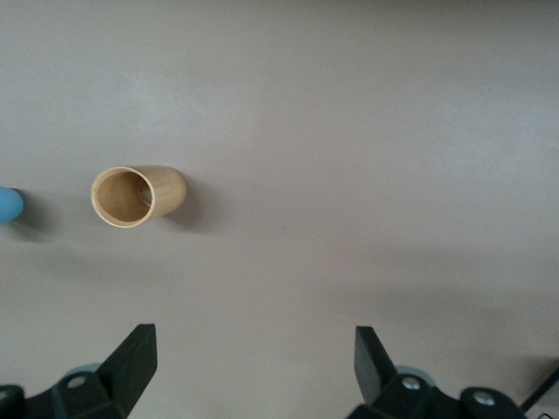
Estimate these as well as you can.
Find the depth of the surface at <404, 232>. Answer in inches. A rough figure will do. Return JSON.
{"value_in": 21}
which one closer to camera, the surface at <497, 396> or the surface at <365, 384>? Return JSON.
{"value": "surface at <497, 396>"}
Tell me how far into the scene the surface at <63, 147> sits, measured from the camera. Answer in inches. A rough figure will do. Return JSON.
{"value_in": 22}
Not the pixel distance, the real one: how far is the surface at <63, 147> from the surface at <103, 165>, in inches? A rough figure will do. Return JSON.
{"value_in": 3}
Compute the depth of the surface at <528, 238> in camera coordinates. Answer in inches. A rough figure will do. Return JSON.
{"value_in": 21}
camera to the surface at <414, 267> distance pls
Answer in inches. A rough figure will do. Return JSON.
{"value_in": 22}
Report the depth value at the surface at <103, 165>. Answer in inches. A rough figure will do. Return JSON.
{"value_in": 22}
